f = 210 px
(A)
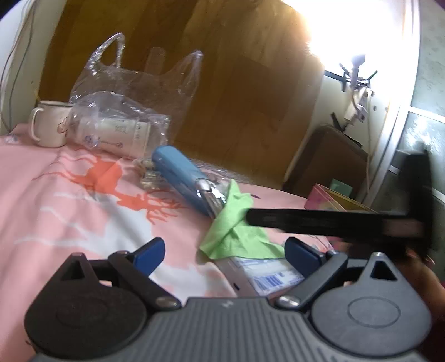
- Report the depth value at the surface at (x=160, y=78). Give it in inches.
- ~16.1 in
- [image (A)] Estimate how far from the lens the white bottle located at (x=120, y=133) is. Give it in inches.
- ~14.1 in
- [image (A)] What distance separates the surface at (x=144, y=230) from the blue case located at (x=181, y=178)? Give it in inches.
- ~4.4 in
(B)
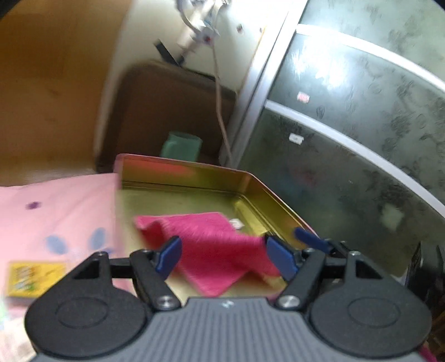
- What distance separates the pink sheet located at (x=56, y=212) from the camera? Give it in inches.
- ~9.3 in
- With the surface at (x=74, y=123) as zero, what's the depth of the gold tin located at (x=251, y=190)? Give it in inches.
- ~6.0 in
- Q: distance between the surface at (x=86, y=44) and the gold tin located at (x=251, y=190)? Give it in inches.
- ~18.2 in
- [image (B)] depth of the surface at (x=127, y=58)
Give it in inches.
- ~12.5 in
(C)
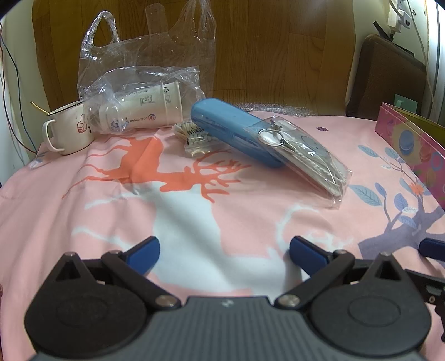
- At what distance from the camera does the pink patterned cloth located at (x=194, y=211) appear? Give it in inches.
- ~6.9 in
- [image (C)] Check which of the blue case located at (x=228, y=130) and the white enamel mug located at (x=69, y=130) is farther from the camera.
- The white enamel mug
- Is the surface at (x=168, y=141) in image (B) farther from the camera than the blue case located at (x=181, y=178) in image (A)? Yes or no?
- Yes
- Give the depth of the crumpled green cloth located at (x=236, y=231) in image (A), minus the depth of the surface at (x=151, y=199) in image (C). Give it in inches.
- 1.8 in
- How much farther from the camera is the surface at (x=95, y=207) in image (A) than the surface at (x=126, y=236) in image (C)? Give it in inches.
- 2.0 in
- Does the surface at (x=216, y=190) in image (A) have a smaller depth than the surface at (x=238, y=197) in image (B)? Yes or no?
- Yes
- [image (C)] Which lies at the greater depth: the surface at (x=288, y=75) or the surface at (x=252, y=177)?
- The surface at (x=288, y=75)
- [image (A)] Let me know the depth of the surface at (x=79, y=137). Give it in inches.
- ~12.2 in
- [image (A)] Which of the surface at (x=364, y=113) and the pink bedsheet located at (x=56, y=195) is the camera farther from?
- The surface at (x=364, y=113)
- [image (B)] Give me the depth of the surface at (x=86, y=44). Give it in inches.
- ~9.3 in
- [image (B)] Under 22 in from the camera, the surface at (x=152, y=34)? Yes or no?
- Yes
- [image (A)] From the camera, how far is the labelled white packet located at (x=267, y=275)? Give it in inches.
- ~7.6 in
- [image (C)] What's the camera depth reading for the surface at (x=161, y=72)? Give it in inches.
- ~12.4 in
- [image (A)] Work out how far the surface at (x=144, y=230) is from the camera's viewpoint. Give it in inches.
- ~8.1 in
